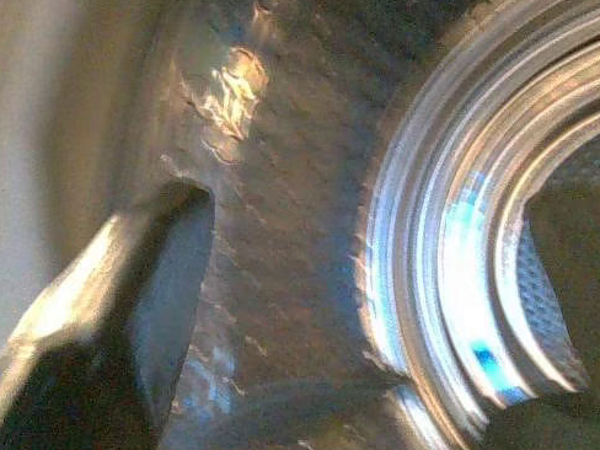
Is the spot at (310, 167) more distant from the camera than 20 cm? yes
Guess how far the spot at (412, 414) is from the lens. It's 52.7 cm away.
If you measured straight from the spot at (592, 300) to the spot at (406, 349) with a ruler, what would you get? About 49.5 cm apart.
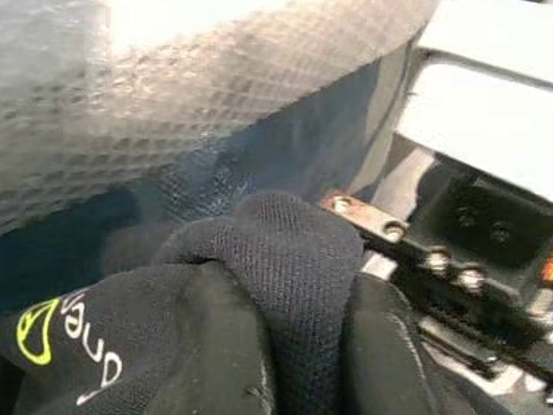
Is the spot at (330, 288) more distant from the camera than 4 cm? yes
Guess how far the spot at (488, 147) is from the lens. It's 10.1 cm away.
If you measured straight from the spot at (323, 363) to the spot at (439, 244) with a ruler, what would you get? About 7.7 cm apart.
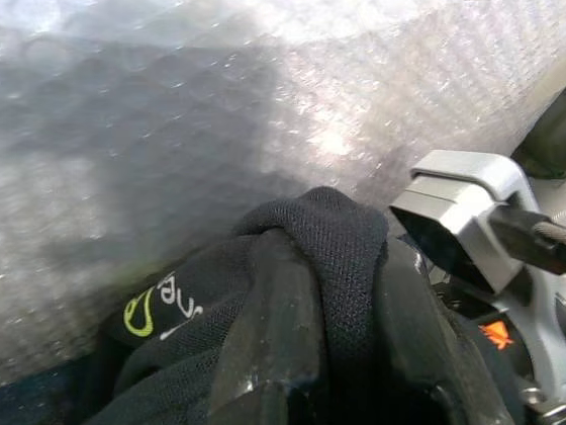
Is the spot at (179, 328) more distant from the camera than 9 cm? yes
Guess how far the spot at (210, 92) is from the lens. It's 11.6 cm away.
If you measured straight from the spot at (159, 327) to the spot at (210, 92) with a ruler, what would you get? About 8.0 cm apart.
